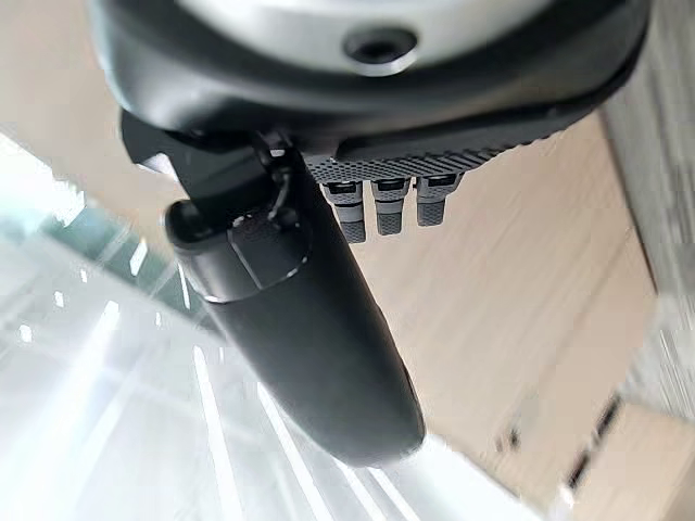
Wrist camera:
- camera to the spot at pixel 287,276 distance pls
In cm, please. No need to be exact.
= 6
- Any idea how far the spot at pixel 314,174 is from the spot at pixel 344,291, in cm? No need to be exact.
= 3
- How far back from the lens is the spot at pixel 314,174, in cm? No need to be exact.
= 8
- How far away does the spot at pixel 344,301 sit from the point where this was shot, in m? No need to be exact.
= 0.07
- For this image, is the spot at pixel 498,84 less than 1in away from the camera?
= no
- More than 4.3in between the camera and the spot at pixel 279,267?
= no
